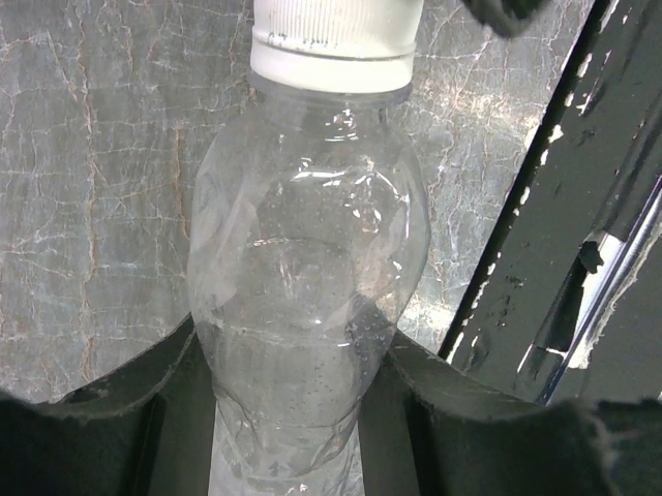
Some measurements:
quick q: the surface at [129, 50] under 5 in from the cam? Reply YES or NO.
NO
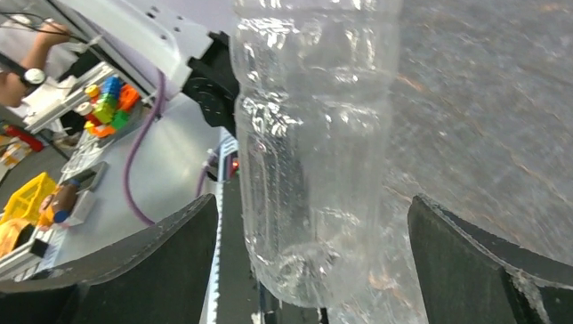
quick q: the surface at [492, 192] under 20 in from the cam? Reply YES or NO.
YES
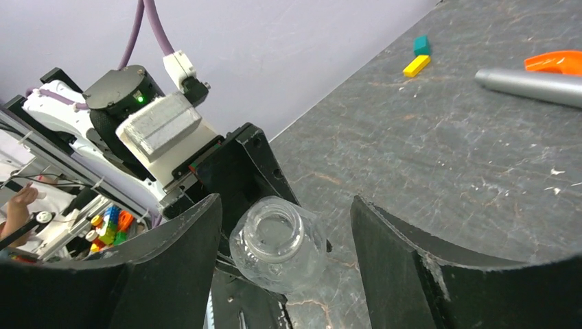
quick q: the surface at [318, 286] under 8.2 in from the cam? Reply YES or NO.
NO
